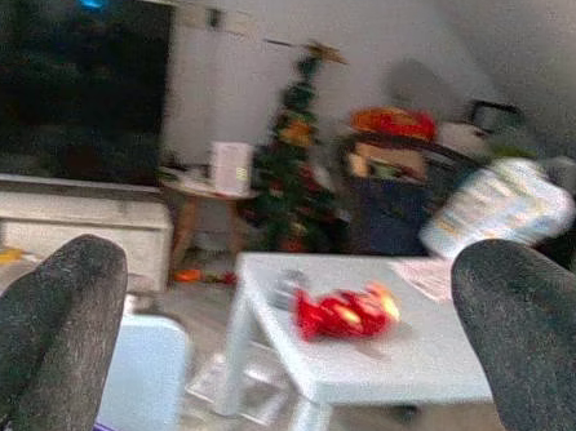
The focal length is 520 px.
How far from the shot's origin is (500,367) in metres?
0.087

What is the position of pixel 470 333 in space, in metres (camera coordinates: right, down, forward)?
(0.033, 0.021, 0.097)

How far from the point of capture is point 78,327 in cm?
7.0

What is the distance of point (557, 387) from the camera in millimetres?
73

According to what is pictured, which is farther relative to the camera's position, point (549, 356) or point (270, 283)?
point (270, 283)

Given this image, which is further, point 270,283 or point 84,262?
point 270,283

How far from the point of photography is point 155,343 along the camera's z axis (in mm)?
620

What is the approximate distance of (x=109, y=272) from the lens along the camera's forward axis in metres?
0.083

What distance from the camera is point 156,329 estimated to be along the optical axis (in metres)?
0.618

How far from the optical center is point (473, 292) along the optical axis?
9.5 centimetres

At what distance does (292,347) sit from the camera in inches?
36.48

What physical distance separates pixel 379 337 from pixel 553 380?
96.9 cm

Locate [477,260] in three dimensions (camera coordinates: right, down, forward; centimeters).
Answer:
(3.3, 0.8, 9.6)

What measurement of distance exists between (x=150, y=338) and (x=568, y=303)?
1.952 ft

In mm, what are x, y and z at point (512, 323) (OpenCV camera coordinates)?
(34, 17, 83)

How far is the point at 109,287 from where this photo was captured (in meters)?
0.082

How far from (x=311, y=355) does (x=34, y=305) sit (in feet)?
2.896
